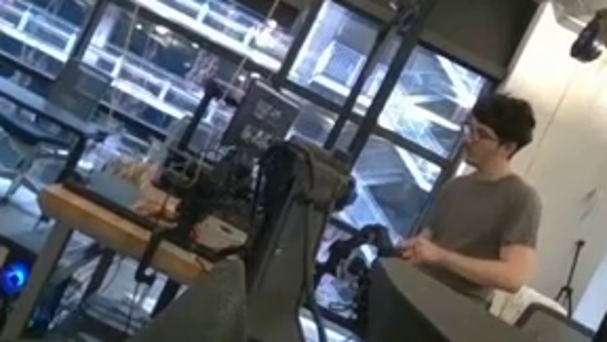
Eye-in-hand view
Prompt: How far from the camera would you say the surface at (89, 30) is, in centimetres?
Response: 440 cm

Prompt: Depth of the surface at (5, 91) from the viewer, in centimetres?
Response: 433 cm

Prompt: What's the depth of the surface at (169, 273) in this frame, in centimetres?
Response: 185 cm

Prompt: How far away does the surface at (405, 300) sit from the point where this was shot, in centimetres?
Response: 9 cm

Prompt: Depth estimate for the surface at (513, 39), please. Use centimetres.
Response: 485 cm

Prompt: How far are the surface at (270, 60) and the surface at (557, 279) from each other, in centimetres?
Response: 230 cm

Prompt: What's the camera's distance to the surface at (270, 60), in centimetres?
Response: 456 cm

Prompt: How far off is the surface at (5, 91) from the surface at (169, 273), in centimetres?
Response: 304 cm

